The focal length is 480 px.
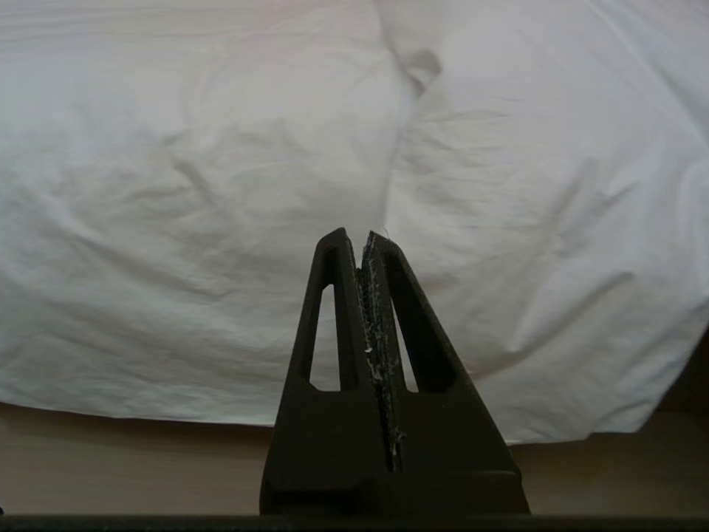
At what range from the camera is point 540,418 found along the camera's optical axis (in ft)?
1.667

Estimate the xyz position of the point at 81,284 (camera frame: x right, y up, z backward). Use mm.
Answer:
(-321, -22, -540)

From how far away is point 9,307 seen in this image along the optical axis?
0.555 meters

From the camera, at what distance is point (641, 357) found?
0.450m

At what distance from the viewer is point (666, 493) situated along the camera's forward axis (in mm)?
738

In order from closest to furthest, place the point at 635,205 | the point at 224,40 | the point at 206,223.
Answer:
the point at 635,205 < the point at 206,223 < the point at 224,40

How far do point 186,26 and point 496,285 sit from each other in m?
0.613

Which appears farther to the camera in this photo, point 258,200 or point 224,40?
point 224,40

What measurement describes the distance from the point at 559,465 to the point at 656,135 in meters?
0.538

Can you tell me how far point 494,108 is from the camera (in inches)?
17.37

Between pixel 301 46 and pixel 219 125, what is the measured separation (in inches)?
7.32

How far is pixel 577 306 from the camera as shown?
1.451 feet

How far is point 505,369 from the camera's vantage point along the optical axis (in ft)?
1.604

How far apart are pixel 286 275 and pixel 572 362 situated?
0.304 m

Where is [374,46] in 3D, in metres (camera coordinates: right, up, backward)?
(0.025, 0.284, -0.618)

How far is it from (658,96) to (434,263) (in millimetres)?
267

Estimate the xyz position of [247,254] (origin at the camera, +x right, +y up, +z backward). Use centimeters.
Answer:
(-12.1, 1.3, -53.2)

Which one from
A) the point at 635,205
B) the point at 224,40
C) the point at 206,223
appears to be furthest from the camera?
the point at 224,40

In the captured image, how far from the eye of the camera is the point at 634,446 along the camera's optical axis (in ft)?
2.562

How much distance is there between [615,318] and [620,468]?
45.7cm

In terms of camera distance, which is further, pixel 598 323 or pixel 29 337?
pixel 29 337

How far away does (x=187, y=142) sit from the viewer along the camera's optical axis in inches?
20.20
